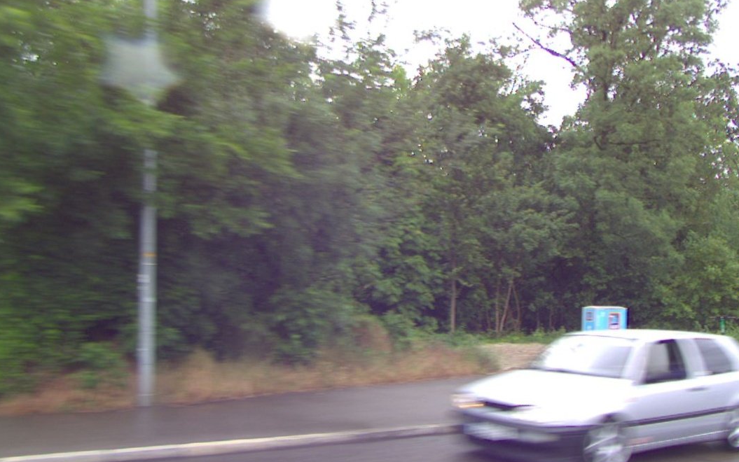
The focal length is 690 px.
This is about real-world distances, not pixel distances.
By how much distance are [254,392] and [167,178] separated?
339 centimetres

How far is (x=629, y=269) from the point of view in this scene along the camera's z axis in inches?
1070

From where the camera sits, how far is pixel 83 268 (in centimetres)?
978

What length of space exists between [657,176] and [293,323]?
20.7 meters

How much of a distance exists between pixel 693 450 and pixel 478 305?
1807cm

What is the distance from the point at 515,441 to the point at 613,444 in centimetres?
99

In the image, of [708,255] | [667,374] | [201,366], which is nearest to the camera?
[667,374]

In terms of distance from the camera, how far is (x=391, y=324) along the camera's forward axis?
15.4 meters

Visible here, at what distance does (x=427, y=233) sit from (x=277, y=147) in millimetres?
13480

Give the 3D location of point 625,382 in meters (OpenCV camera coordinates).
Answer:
(2.67, 1.52, 7.13)

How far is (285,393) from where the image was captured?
10549 mm

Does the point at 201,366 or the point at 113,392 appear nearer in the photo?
the point at 113,392

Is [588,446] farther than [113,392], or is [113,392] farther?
[113,392]

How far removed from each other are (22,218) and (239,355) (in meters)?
4.15

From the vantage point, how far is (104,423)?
9.67 m

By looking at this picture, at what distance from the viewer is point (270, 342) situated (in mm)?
12143

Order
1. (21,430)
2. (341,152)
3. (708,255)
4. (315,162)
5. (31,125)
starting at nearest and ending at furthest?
(31,125)
(21,430)
(341,152)
(315,162)
(708,255)

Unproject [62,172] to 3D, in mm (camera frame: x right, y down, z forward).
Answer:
(-3819, -690, 8583)

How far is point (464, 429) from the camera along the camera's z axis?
7705 millimetres

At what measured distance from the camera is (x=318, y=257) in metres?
12.9

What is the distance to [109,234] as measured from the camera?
10126mm

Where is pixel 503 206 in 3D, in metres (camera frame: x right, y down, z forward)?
(4.98, -0.85, 26.13)
